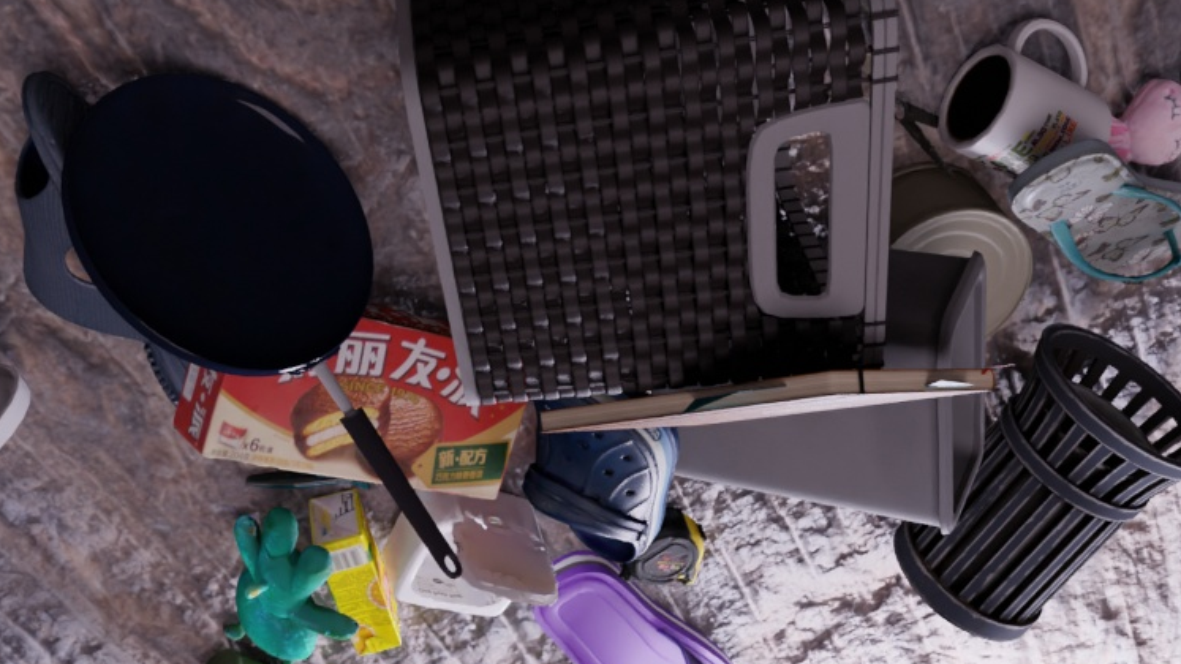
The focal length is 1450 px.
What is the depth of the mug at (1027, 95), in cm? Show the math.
Edge pixels: (941, 137), (1088, 67)
Real size ≈ 11.2 cm
Size in pixels = sqrt((1088 - 941)^2 + (137 - 67)^2) = 163 px
Distance from the camera = focal length * real size / size in pixels = 1450 * 11.2 / 163 = 99.6 cm
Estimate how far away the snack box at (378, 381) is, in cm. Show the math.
Edge pixels: (185, 374), (523, 425)
Real size ≈ 23.5 cm
Size in pixels = sqrt((523 - 185)^2 + (425 - 374)^2) = 342 px
Distance from the camera = focal length * real size / size in pixels = 1450 * 23.5 / 342 = 99.6 cm
